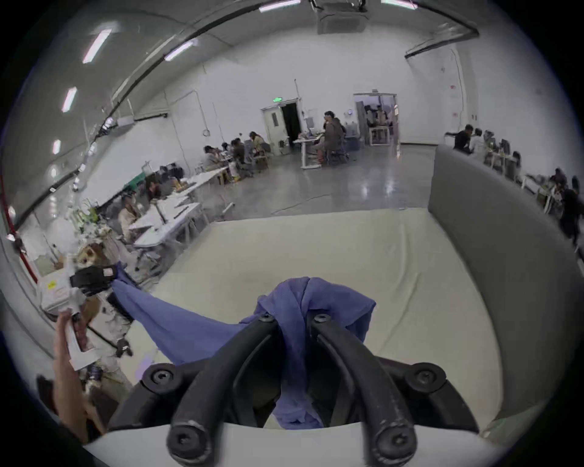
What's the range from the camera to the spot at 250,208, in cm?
300 centimeters
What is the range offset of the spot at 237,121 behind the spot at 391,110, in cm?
107 centimeters
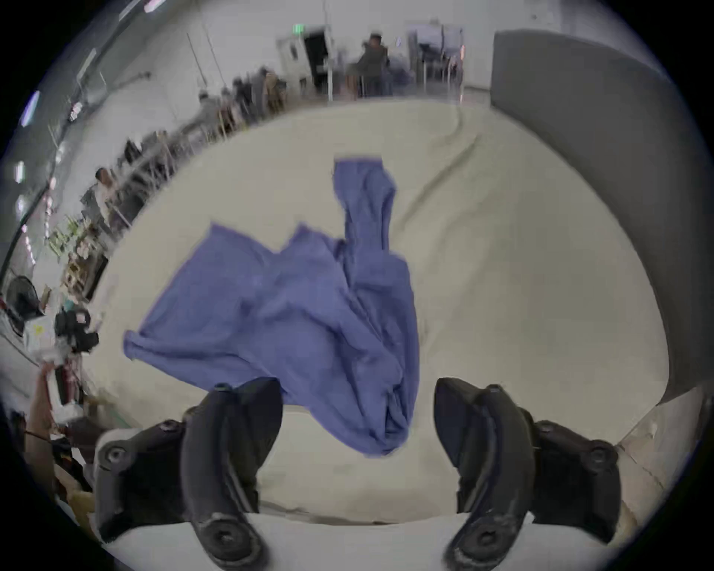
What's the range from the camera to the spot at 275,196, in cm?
52 centimeters
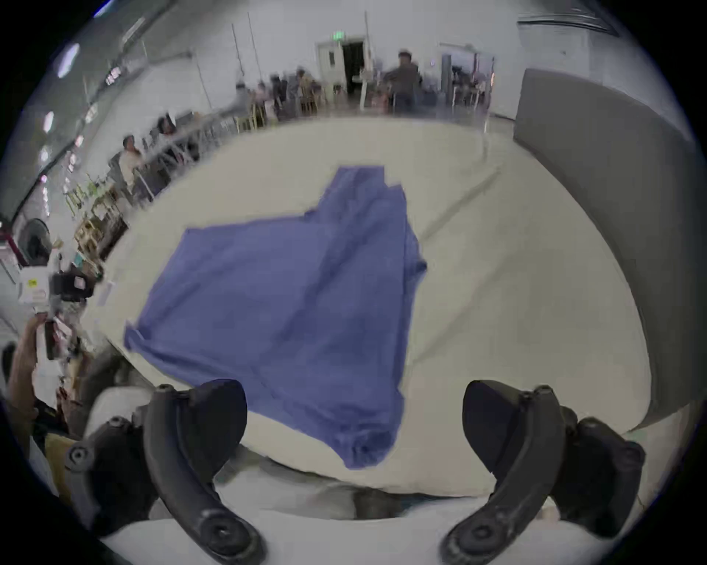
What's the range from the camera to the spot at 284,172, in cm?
75 centimeters
